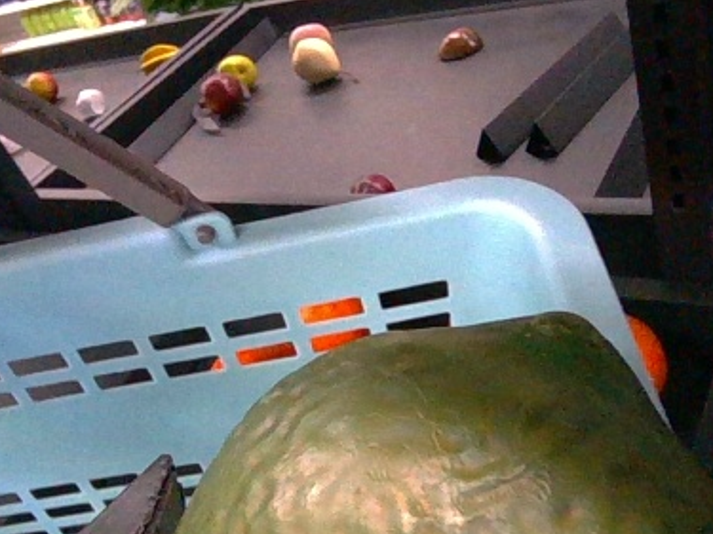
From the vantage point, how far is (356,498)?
0.06 metres

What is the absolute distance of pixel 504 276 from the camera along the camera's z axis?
0.813 ft

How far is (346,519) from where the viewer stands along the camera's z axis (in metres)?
0.06

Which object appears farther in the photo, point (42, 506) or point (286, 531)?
point (42, 506)

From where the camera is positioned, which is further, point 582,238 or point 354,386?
point 582,238

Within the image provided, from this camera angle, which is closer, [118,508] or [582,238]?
[118,508]

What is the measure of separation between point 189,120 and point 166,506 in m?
1.41

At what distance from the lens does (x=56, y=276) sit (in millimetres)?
265

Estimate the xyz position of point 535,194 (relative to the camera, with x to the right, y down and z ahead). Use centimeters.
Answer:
(5.7, -2.3, 24.5)

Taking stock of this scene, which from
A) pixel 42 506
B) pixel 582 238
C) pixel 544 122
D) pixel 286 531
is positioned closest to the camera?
pixel 286 531

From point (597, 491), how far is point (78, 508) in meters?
0.33

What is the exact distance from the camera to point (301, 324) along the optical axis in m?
0.27

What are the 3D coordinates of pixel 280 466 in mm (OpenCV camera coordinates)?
(-7, 18, 69)

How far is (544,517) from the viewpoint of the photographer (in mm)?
63

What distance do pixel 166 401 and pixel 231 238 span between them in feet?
0.26

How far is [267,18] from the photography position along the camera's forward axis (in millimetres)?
1606

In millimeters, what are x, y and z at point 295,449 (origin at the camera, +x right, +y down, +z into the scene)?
(-6, 17, 70)

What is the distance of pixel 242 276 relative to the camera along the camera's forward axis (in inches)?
10.30

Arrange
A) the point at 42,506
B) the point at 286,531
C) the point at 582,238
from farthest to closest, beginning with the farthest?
the point at 42,506, the point at 582,238, the point at 286,531

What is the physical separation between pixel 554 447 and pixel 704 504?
0.058 feet

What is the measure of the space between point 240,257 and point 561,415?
19.7 centimetres

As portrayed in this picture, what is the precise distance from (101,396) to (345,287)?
11.3cm

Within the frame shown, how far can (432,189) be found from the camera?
261 mm
